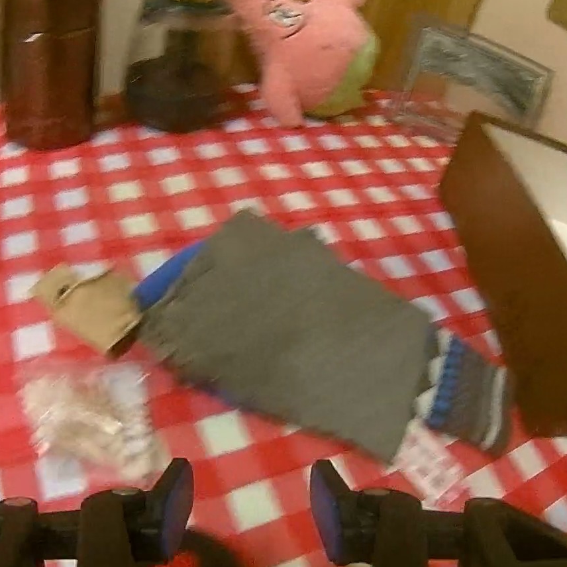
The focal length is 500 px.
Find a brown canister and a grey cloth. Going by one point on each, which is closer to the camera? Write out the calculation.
Brown canister: at (50, 43), depth ≈ 38.6 cm
Grey cloth: at (263, 318), depth ≈ 32.9 cm
Depths: 32.9 < 38.6
Closer to the camera: grey cloth
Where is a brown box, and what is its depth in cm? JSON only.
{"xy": [561, 210], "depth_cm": 55.9}
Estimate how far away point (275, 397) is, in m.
0.322
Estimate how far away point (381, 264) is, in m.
0.445
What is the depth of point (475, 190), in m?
0.457
